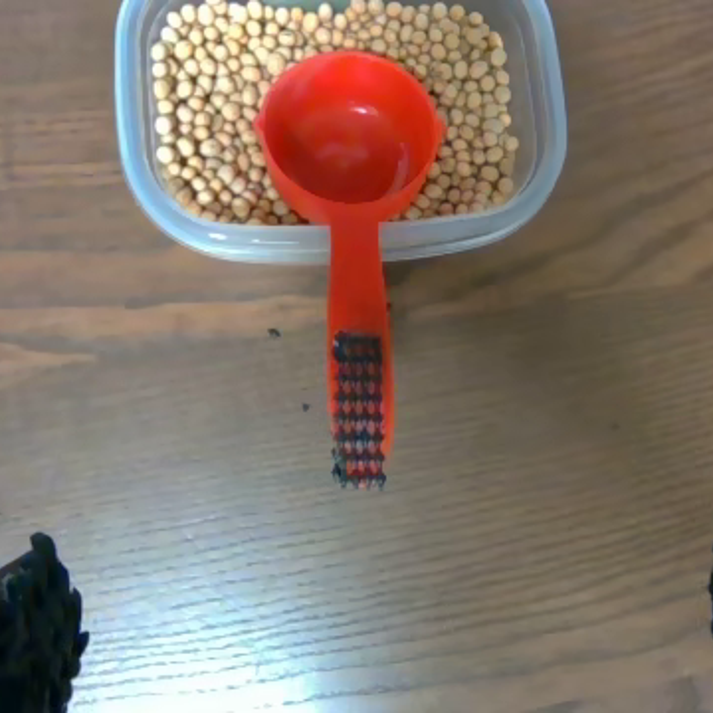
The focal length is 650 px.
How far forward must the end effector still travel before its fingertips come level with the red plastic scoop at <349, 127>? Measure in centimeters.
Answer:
18.1 cm
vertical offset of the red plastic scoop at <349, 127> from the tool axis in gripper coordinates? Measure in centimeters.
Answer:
4.8 cm up
